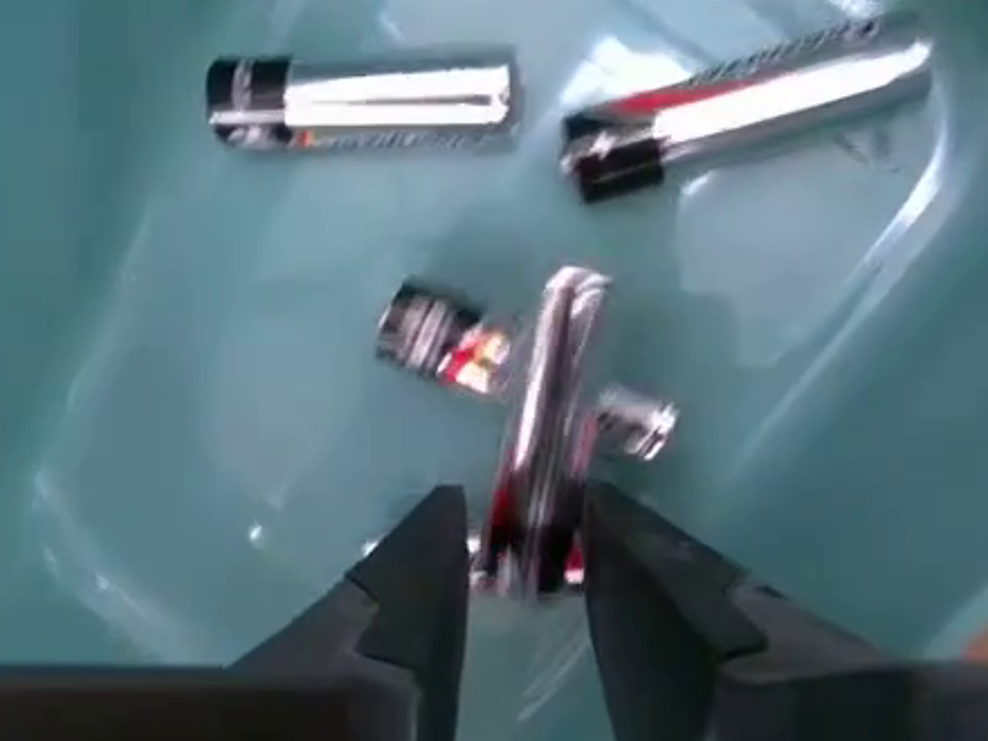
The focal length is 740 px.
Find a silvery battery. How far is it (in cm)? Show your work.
Location: (425, 99)
Edges: (210, 107), (513, 97)
Span in pixels = sqrt((513 - 210)^2 + (107 - 97)^2) = 303 px
Physical span: about 4.8 cm
Distance from the camera = focal length * physical span / span in pixels = 740 * 4.8 / 303 = 11.7 cm
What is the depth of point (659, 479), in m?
0.131
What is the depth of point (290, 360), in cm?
14.1
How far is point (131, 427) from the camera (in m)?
0.150
